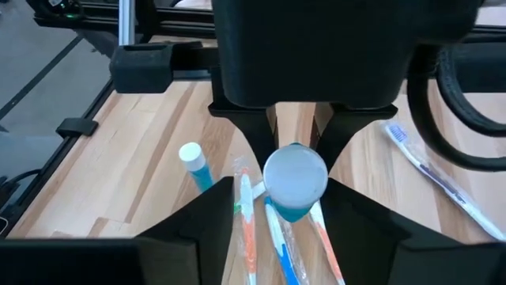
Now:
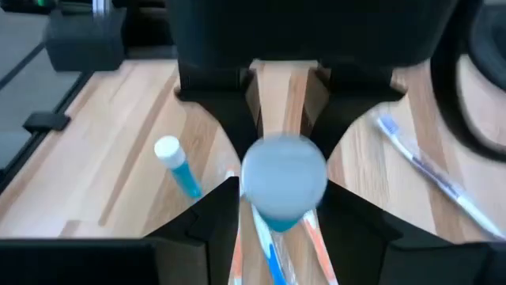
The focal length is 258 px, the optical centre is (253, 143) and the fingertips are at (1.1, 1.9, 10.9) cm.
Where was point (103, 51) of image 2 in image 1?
[155, 77]
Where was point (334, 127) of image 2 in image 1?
[339, 137]
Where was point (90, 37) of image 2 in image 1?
[145, 66]
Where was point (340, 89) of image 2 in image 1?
[342, 109]
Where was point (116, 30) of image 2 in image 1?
[166, 62]
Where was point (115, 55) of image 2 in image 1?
[164, 80]
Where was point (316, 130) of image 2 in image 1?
[322, 140]
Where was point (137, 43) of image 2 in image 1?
[179, 68]
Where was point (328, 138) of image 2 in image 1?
[333, 147]
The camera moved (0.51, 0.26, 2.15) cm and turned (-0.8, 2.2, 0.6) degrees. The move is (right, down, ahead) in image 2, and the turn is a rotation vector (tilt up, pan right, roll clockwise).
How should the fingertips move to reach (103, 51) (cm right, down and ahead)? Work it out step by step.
Match in image 1: (155, 77)
Lens distortion: small
With the camera's turn undone = (155, 77) rotated by (0.8, -2.2, -0.6) degrees = (142, 73)
Shift in x = 142 − 103 = 39 px
Pixels from centre = 142 − 253 = -111 px
Depth = (focal length × move right − pixels from centre × move ahead) / shift = (258 × 0.51 − (-111) × 2.15) / 39 = (131.58 − (-238.65)) / 39 = 370.23 / 39 = 9.5 cm
Right of the camera = (x − centre x) × depth / focal length = (103 − 253) × 9.5 / 258 = -5.5 cm
Down from the camera = (y − centre y) × depth / focal length = (51 − 143) × 9.5 / 258 = -3.4 cm
Offset = (right, down, depth) − fingertips = (-5.5, -3.4, 9.5) − (1.1, 1.9, 10.9) = (-6.6, -5.3, -1.4) cm
Is that point where the fingertips would close? no
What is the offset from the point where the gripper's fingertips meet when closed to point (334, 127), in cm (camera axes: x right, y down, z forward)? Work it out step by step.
Match in image 1: (339, 137)
Lens distortion: small
With the camera's turn undone = (339, 137) rotated by (0.8, -2.2, -0.6) degrees = (328, 133)
Shift in x = 328 − 334 = -6 px, too small to triangulate
Depth by eye ≈ 10.9 cm
Right of the camera = (x − centre x) × depth / focal length = (334 − 253) × 10.9 / 258 = 3.4 cm
Down from the camera = (y − centre y) × depth / focal length = (127 − 143) × 10.9 / 258 = -0.7 cm
Offset = (right, down, depth) − fingertips = (3.4, -0.7, 10.9) − (1.1, 1.9, 10.9) = (2.3, -2.6, 0.0) cm
Is that point where the fingertips would close? no
